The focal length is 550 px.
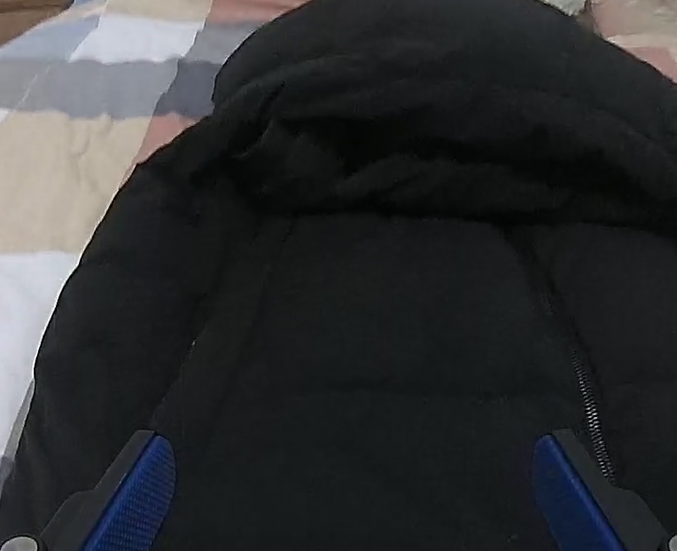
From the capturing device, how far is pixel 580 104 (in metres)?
0.352

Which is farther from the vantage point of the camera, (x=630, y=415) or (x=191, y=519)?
(x=630, y=415)

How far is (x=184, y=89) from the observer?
1.965 feet

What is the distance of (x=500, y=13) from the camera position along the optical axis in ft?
1.205

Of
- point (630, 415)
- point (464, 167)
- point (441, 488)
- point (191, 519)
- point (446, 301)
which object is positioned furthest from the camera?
point (464, 167)

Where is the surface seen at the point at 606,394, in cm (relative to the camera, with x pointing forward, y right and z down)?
(26.4, 14.5, 6.4)

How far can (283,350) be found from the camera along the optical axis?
275 mm

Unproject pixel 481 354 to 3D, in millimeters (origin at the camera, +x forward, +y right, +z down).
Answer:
(282, 76, 42)

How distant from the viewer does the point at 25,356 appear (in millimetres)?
304

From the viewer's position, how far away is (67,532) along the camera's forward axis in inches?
3.00

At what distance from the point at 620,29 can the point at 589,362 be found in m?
0.903

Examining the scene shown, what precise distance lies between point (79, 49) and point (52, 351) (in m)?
0.620

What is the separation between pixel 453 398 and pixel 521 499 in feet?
0.203

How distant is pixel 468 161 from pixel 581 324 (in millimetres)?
136

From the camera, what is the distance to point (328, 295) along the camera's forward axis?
0.312 metres

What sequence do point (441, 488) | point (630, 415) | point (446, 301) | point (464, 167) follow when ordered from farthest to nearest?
point (464, 167)
point (446, 301)
point (630, 415)
point (441, 488)

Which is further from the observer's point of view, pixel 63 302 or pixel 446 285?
pixel 446 285

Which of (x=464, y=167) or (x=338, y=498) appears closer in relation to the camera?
(x=338, y=498)

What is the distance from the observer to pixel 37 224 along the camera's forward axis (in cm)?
39.9

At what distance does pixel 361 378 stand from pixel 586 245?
211mm

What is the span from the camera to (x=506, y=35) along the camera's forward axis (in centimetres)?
35.6

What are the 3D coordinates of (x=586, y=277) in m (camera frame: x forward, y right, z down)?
(0.337, 0.166, 0.001)

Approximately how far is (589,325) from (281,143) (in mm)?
227
